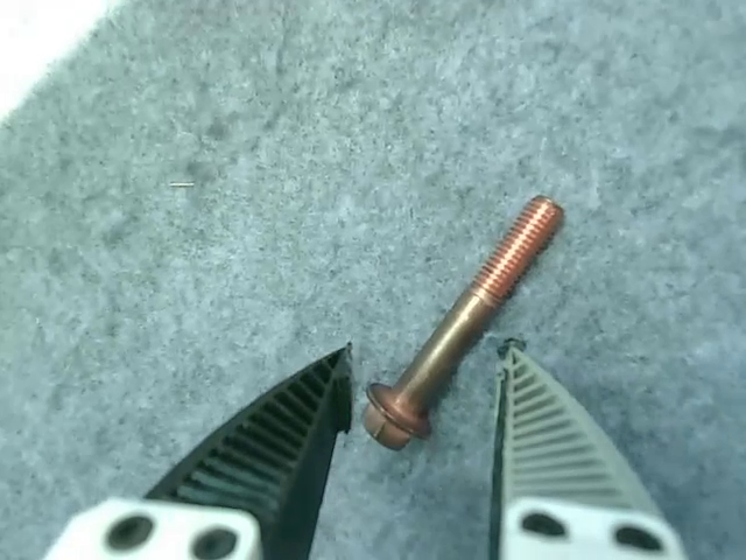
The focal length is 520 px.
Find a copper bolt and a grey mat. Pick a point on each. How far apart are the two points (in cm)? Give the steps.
Copper bolt: at (459, 321), depth ≈ 13.6 cm
Grey mat: at (233, 176), depth ≈ 15.3 cm
Gap in the image plane ≈ 7.5 cm
Depth gap = 15.3 - 13.6 = 1.7 cm
Distance = √(gap in the image plane² + depth gap²) = √(7.5² + 1.7²) = 7.7 cm
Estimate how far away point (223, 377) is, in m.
0.161
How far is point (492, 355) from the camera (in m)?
0.144
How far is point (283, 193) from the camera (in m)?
0.151
